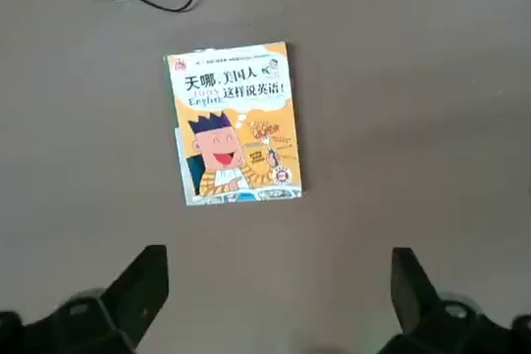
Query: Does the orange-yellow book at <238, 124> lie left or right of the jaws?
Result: That's left.
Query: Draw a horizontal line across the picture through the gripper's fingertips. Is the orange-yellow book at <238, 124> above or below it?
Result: In the picture, the orange-yellow book at <238, 124> is above the gripper's fingertips.
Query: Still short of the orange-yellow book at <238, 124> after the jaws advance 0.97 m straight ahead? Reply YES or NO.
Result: NO
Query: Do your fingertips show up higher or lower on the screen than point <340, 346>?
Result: The fingertips are higher in the 2D image.
